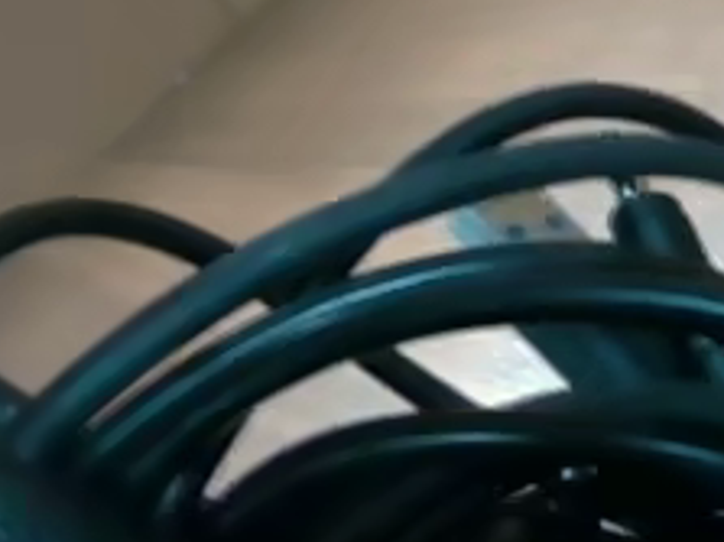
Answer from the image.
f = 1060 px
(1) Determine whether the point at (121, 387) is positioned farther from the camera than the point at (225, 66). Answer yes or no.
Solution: no
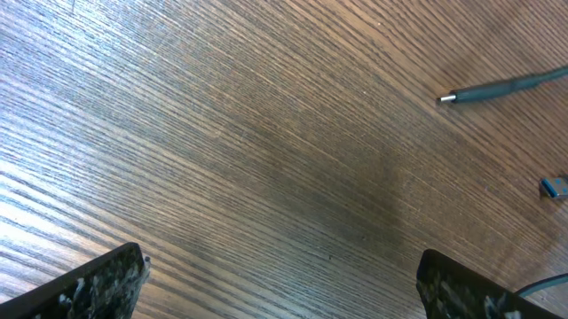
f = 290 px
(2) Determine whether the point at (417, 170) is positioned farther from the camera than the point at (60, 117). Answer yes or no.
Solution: yes
